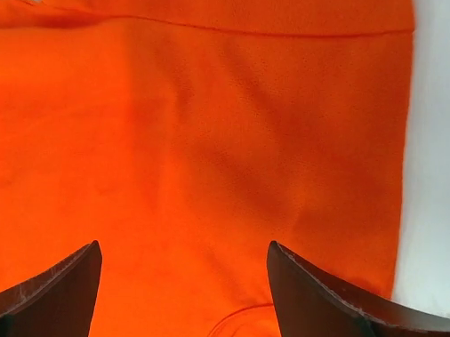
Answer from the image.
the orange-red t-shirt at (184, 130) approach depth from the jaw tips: 0.072 metres
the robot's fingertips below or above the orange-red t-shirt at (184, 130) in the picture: below
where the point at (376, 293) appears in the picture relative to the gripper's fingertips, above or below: below
